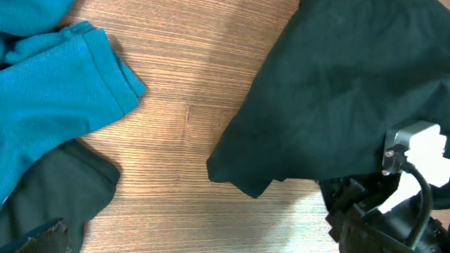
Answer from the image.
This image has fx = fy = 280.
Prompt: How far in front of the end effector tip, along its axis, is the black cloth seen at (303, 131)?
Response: 15.7cm

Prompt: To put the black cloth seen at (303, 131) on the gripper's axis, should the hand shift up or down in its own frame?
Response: Down

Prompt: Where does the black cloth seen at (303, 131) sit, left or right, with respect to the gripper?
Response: Right

